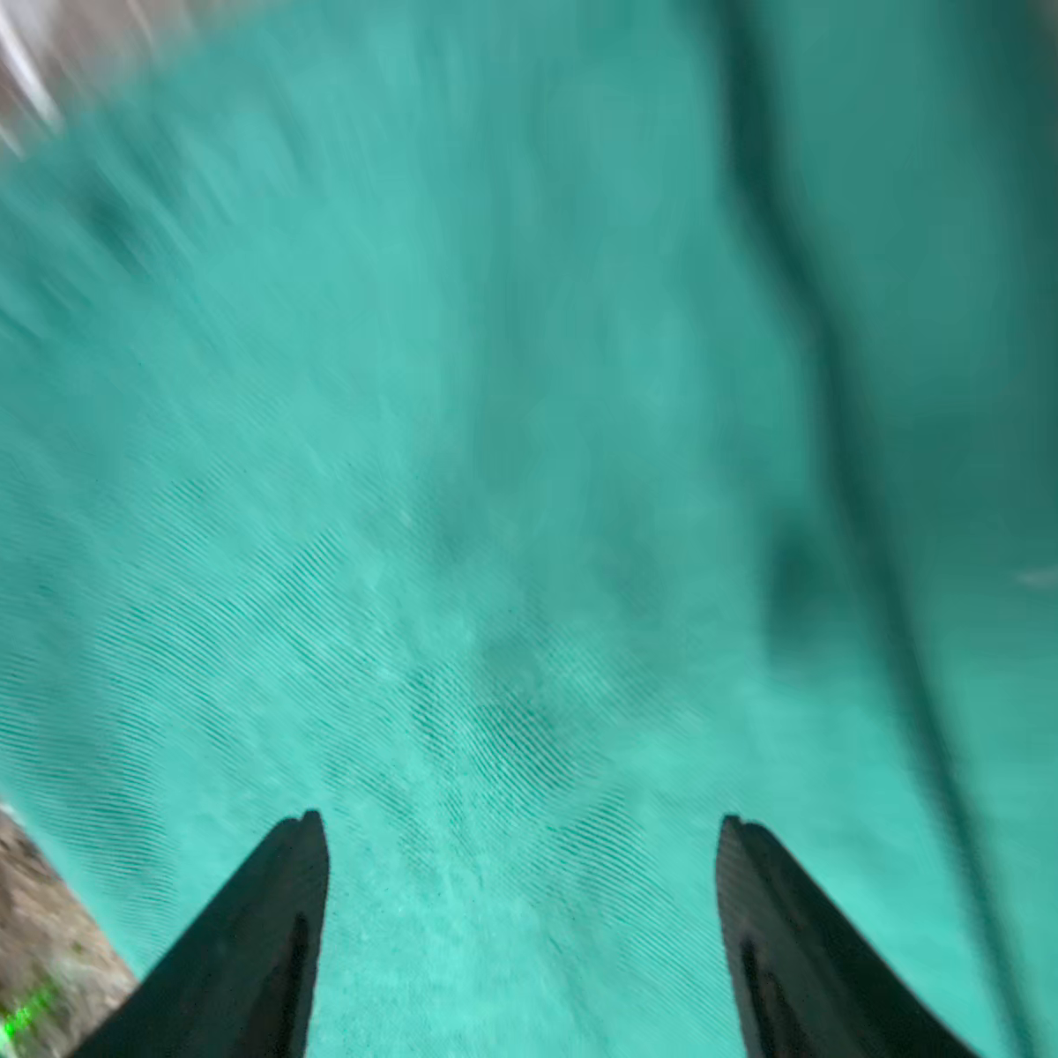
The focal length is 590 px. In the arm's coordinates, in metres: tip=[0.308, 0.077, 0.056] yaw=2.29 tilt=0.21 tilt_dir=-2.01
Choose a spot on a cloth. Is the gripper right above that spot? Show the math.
Cloth: at (461, 446)
Where the gripper would land: (550, 700)
Offset right in the picture: about -0.017 m
Offset up in the picture: about 0.055 m
Picture right, in the arm's axes = (cos(yaw), sin(yaw)) = (cos(2.29), sin(2.29)) = (-0.659, 0.752)
Picture up, in the arm's axes = (-sin(yaw), cos(yaw)) = (-0.752, -0.659)
Move = offset right * picture right + offset up * picture up = -0.017 * (-0.659, 0.752) + 0.055 * (-0.752, -0.659) = (-0.030, -0.049) m
Target = tip + move = (0.308, 0.077) + (-0.030, -0.049) = (0.278, 0.028) m
Distance to move = sqrt((-0.030)^2 + (-0.049)^2) = 0.057 m
Lined up (within 0.02 m)? 0.057 >= 0.02, so no
